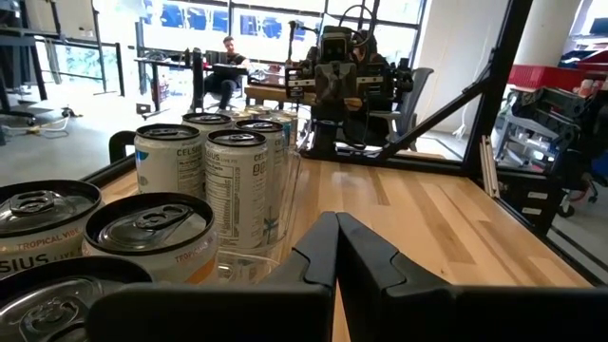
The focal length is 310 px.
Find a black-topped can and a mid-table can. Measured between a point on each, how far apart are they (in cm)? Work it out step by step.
Black-topped can: pixel (51, 300), depth: about 14.5 cm
Mid-table can: pixel (167, 142), depth: about 25.8 cm
Difference across the image: about 8.7 cm
Depth difference = 25.8 - 14.5 = 11.3 cm
Straight-line distance = sqrt(difference across the image^2 + depth difference^2) = sqrt(8.7^2 + 11.3^2) = 14.3 cm
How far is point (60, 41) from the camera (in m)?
3.460
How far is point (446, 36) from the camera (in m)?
3.347
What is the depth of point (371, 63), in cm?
54.7
